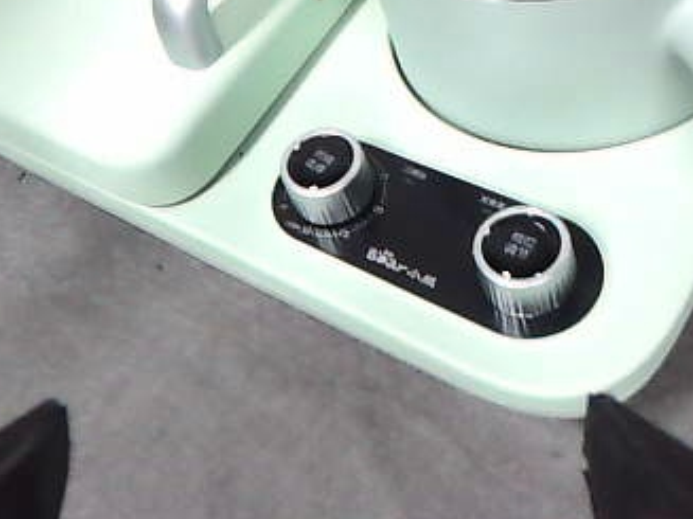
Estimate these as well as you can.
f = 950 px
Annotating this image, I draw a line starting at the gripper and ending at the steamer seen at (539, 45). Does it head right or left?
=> right
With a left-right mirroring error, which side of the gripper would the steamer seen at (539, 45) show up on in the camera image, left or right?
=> left
